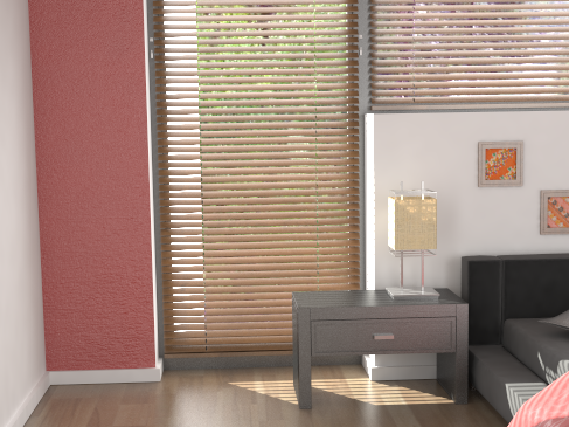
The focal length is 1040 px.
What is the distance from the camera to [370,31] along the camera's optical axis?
15.9 ft

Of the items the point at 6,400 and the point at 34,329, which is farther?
the point at 34,329

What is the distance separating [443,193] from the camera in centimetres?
464

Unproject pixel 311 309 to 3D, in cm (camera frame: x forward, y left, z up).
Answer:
(420, -11, -39)

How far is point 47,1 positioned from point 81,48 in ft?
0.80

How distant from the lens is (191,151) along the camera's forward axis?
4827 mm

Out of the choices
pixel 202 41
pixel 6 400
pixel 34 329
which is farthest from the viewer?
pixel 202 41

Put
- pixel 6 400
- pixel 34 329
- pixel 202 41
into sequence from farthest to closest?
pixel 202 41 → pixel 34 329 → pixel 6 400

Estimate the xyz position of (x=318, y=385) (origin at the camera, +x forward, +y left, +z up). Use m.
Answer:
(4.62, -0.15, -0.77)

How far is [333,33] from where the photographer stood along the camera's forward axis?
482 cm

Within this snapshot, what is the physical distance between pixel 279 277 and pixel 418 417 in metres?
1.15

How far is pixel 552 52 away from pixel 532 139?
20.3 inches

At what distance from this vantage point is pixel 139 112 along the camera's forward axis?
463cm

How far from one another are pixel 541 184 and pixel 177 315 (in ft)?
5.86

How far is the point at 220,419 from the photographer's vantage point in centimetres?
411

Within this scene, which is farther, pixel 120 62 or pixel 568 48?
pixel 568 48

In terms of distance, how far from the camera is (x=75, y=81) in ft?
15.1

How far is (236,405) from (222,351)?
2.12 ft

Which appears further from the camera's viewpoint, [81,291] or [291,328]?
[291,328]

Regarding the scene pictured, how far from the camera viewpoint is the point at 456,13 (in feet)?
15.9

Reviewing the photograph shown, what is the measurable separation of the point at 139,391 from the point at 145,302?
410 mm

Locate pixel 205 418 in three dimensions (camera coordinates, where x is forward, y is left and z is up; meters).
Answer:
(4.13, 0.32, -0.82)

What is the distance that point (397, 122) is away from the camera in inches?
181
